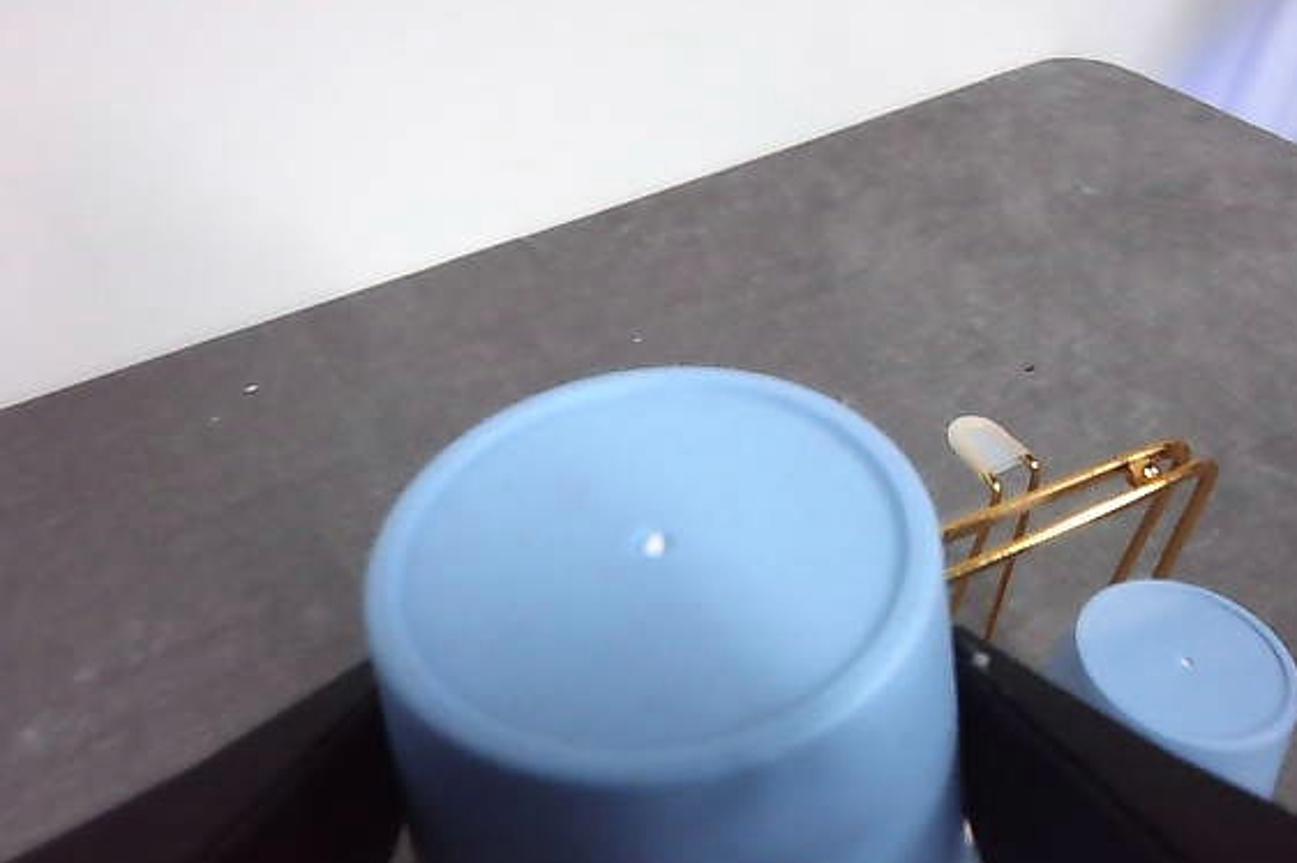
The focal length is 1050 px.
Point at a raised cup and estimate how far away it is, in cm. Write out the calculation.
Pixel: (661, 594)
Edge pixels: (387, 720), (953, 677)
Size in pixels = √((953 − 387)² + (720 − 677)²) = 568 px
Actual size ≈ 5.3 cm
Depth = focal length × actual size ÷ size in pixels = 1050 × 5.3 ÷ 568 = 9.8 cm
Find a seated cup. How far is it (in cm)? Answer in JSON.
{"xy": [1185, 674], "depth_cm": 28.1}
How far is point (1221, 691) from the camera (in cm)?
27.7
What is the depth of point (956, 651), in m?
0.124
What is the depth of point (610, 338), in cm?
63.2
